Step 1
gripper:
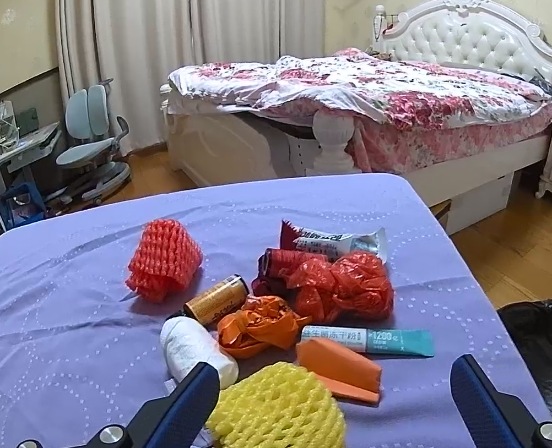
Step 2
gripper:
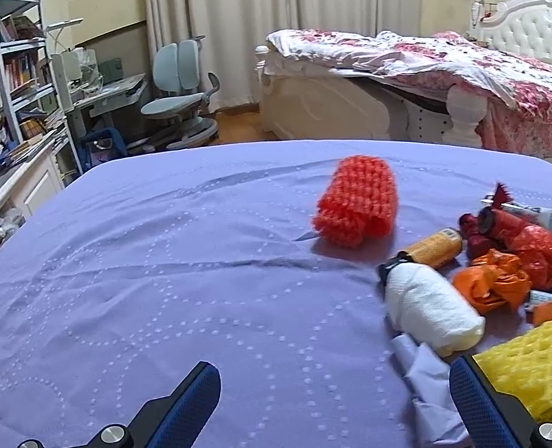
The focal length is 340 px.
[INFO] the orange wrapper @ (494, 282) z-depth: 16.7 cm
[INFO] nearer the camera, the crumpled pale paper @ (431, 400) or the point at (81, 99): The crumpled pale paper @ (431, 400)
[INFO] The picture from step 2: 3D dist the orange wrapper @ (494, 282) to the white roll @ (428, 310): 5.0 cm
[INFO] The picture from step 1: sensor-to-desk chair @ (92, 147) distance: 205.2 cm
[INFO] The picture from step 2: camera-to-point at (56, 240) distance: 34.8 cm
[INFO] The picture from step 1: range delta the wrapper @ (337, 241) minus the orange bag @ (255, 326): 8.3 cm
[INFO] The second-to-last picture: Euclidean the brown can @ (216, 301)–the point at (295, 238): 8.6 cm
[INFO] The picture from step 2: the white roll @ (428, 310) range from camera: 16.0 cm
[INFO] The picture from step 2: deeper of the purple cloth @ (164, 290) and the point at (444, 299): The purple cloth @ (164, 290)
